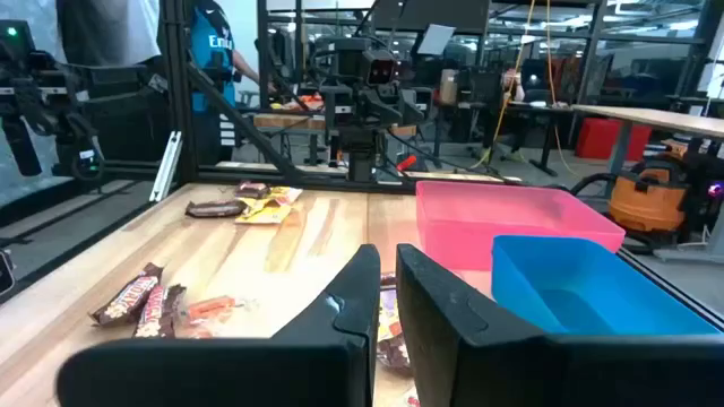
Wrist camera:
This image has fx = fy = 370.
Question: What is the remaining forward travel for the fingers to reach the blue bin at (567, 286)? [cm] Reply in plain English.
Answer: Approximately 28.5 centimetres.

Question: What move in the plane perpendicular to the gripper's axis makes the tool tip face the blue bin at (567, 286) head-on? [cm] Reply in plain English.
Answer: Approximately 23.9 centimetres to the right and 19.7 centimetres down.

